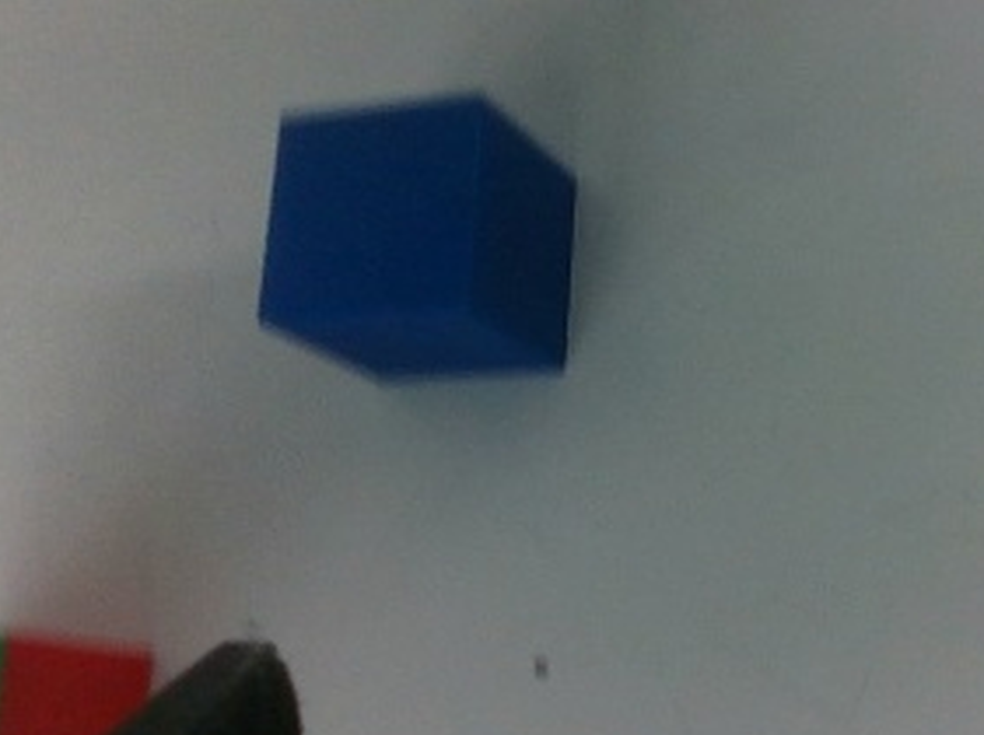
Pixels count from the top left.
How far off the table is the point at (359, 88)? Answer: Relative to the table, the height of the point at (359, 88) is 0.0 inches.
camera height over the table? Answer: The lens's height over the table is 12.7 inches.
